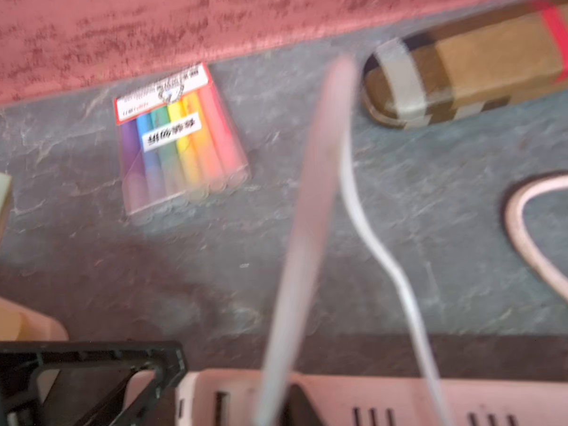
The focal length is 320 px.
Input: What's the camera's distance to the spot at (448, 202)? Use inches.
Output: About 8.6 in.
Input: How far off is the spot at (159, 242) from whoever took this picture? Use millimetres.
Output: The camera is 219 mm from the spot at (159, 242).
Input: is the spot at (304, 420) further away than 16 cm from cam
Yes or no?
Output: no
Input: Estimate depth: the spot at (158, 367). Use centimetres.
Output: Approximately 12.8 cm.
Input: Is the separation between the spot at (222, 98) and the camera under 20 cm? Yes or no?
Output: no
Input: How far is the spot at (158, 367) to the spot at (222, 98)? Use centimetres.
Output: Roughly 22.9 cm.
